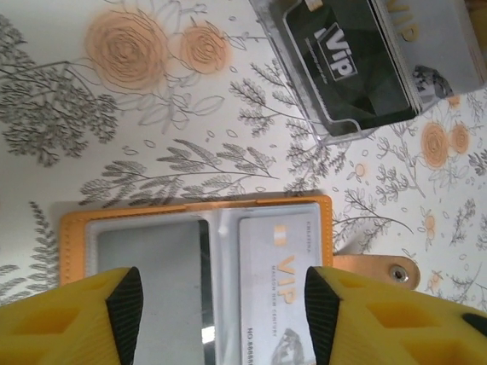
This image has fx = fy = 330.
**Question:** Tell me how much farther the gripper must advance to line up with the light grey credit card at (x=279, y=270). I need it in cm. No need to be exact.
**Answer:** 7cm

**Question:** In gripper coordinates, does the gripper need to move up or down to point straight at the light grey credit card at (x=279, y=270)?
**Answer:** Down

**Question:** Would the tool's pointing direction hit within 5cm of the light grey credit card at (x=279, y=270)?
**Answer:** No

